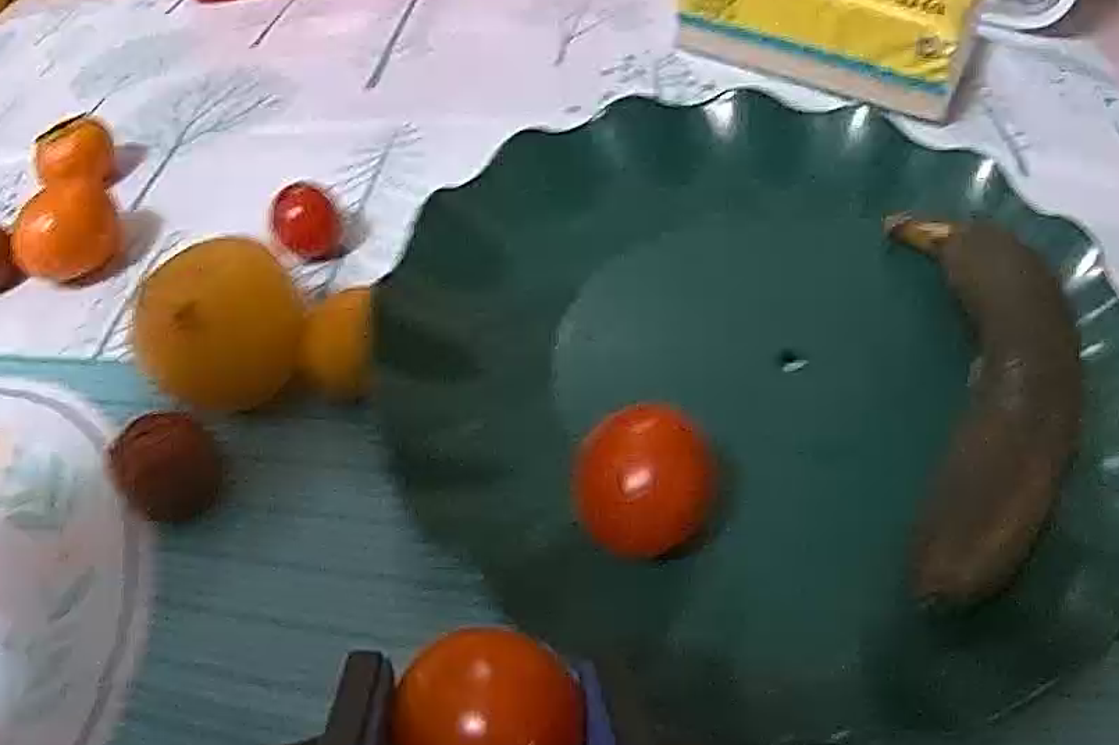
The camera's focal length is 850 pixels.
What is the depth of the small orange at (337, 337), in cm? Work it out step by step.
Actual size ≈ 3.1 cm
Endpoints: (333, 397), (341, 289)
Size in pixels = √((341 - 333)² + (397 - 289)²) = 108 px
Depth = focal length · actual size / size in pixels = 850 · 3.1 / 108 = 24.4 cm
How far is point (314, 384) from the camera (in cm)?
25.9
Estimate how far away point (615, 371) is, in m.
0.242
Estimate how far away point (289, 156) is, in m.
0.345
